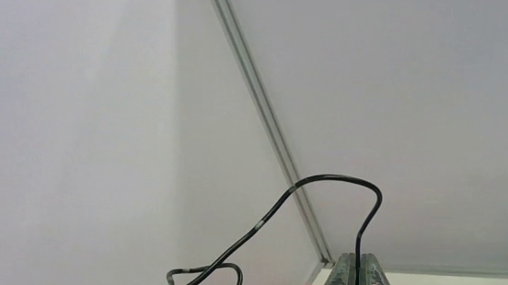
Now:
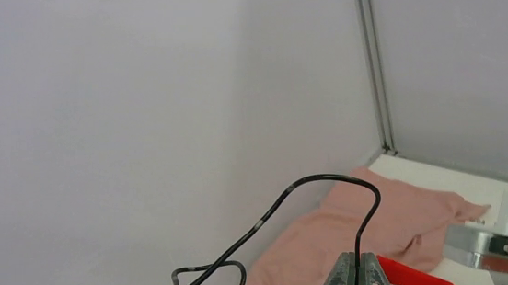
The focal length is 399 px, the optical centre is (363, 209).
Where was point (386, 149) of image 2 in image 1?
[324, 262]
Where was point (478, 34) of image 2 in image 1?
[379, 161]
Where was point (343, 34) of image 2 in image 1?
[267, 177]
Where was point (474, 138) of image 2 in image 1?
[397, 240]
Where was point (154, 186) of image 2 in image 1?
out of view
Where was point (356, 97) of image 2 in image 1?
[289, 225]
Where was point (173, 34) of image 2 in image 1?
[119, 221]
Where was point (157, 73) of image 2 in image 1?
[108, 257]
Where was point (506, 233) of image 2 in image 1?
out of view
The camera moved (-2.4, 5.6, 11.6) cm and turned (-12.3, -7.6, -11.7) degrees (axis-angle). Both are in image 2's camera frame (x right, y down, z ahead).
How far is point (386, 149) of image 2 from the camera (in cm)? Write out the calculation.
Same point in image 1: (324, 262)
Lens distortion: small
Without the rotation = (324, 262) rotated by (12.3, 7.6, 11.7) degrees = (376, 173)
Disparity in y = 173 - 149 = 24 px
Pixels from centre = 173 - 209 = -36 px
Depth = (focal length × move down - pixels from centre × move ahead) / disparity = (399 × 5.6 - (-36) × 11.6) / 24 = (2234.4 - (-417.6)) / 24 = 2652 / 24 = 110.5 cm
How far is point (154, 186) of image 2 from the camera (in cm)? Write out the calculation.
Same point in image 1: out of view, so can't triangulate
Depth by eye ≈ 61.1 cm
